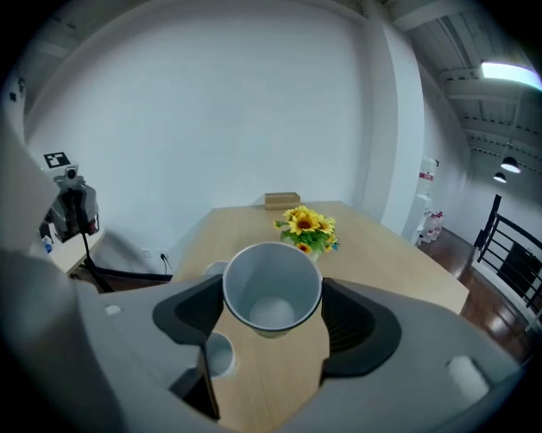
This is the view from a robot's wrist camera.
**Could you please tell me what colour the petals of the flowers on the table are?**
Mostly yellow

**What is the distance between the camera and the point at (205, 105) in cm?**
61.0 centimeters

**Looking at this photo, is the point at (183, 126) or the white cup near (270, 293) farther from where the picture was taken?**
The point at (183, 126)

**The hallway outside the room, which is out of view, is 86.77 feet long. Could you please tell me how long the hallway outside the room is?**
The hallway outside the room is 86.77 feet long.

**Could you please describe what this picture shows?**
A gripper with dark fingers holds a white cup over a light wooden table with a bunch of yellow flowers on it, in a room with white walls.

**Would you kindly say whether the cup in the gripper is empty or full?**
It looks empty

